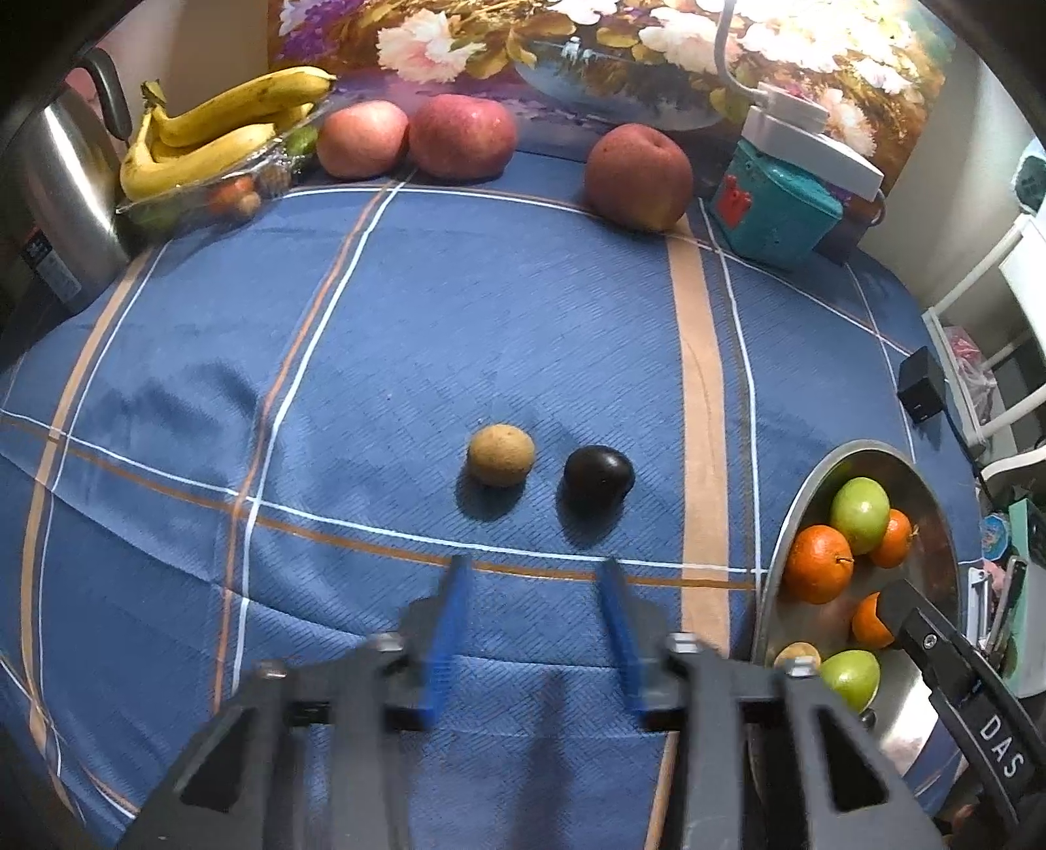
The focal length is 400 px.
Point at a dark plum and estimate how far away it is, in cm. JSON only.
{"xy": [599, 473], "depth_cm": 15.3}
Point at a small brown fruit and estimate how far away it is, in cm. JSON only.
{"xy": [501, 455], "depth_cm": 15.1}
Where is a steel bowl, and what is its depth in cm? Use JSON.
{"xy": [782, 543], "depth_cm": 14.3}
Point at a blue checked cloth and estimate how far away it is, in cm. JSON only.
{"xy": [425, 340], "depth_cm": 18.5}
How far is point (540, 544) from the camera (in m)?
0.16
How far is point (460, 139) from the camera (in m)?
0.20
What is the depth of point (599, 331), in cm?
19.9
